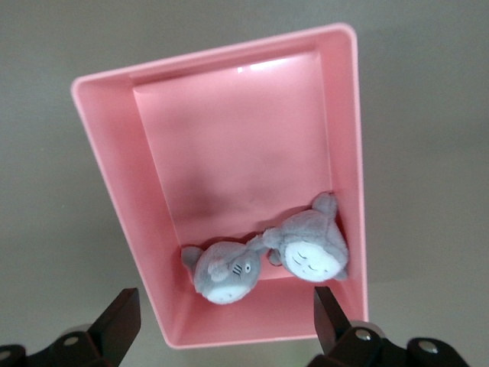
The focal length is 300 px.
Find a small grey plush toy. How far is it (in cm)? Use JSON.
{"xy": [308, 245], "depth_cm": 33.1}
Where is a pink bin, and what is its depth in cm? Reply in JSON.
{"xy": [216, 143], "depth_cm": 36.4}
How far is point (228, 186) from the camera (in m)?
0.385
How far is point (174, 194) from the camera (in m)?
0.395
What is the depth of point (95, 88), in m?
0.273
